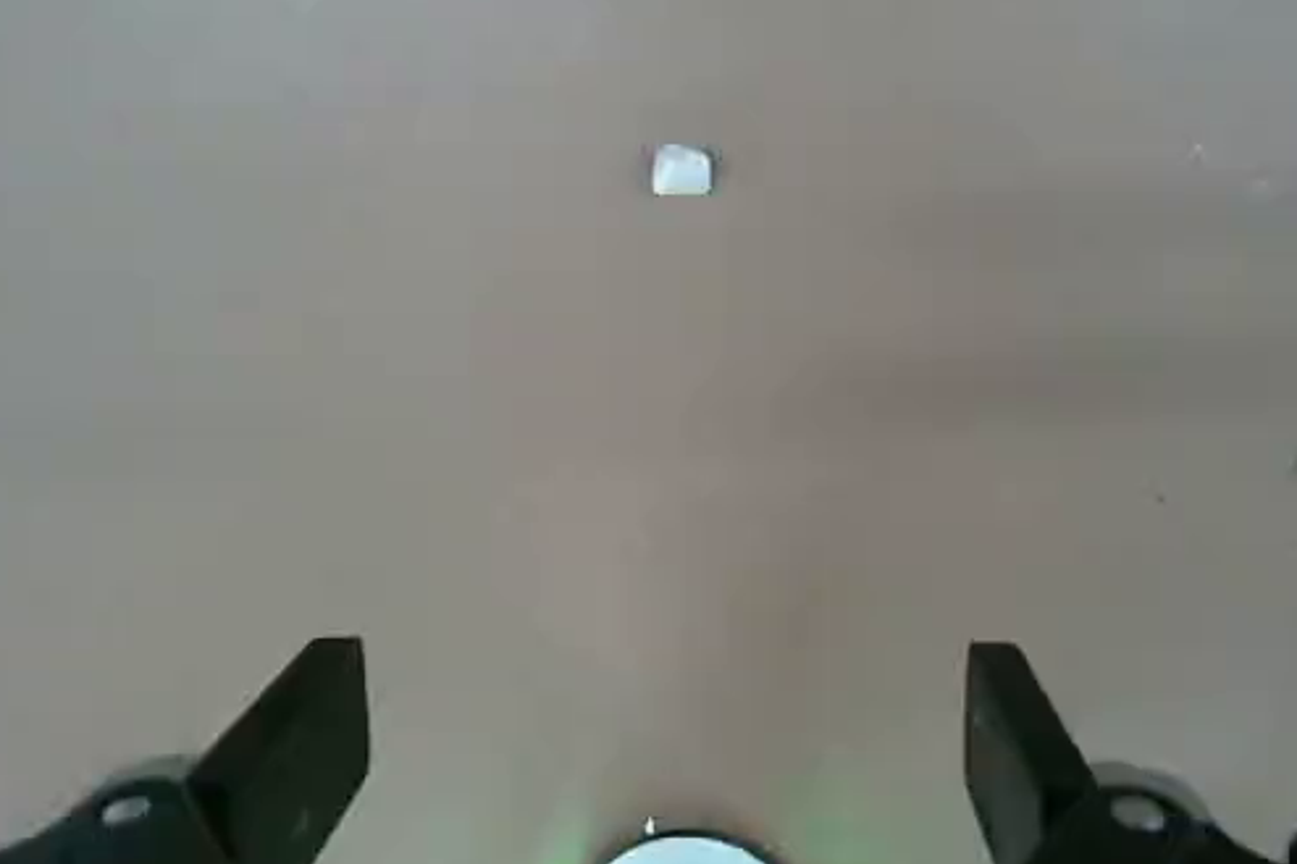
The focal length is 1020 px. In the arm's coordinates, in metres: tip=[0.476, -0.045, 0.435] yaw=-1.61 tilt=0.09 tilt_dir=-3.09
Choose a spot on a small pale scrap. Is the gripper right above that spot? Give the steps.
Small pale scrap: at (683, 169)
Going straight down, the gripper lands at: (718, 249)
Error right in the image ≈ -0.018 m
Error up in the image ≈ 0.046 m
Image right, in the arm's axes = (cos(yaw), sin(yaw)) = (cos(-1.61), sin(-1.61)) = (-0.039, -0.999)
Image up, in the arm's axes = (-sin(yaw), cos(yaw)) = (0.999, -0.039)
Move = error right × image right + error up × image up = -0.018 × (-0.039, -0.999) + 0.046 × (0.999, -0.039) = (0.047, 0.016) m
Goal = tip + move = (0.476, -0.045) + (0.047, 0.016) = (0.523, -0.029) m
Length of the move = √(0.047² + 0.016²) = 0.050 m
Lined up (within 0.02 m)? 0.050 ≥ 0.02, so no
